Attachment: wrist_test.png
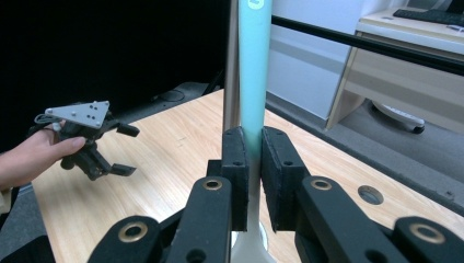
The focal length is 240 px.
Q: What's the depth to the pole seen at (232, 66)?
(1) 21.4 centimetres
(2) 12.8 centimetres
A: (1)
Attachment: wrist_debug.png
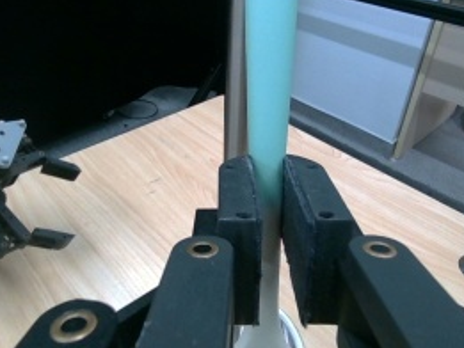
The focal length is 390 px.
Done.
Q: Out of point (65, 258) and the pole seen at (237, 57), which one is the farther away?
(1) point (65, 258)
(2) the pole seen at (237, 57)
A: (1)
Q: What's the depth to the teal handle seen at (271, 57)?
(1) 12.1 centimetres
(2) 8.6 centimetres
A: (2)
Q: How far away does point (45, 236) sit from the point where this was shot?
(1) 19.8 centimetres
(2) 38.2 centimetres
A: (2)
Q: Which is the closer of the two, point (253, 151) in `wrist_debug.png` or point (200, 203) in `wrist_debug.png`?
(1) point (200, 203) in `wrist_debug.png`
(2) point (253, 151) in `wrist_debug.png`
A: (2)
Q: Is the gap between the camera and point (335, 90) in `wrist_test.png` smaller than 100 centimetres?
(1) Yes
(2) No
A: (2)
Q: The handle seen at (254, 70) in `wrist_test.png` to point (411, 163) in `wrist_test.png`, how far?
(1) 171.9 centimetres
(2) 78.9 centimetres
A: (1)
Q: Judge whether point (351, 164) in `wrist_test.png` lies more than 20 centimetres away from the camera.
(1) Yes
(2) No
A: (1)
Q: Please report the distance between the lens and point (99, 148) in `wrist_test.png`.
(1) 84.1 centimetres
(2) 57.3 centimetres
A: (2)
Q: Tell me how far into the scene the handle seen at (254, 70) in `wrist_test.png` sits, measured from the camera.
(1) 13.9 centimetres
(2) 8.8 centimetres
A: (2)
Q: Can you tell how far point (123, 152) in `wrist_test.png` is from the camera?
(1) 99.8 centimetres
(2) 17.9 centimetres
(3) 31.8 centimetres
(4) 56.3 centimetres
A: (4)
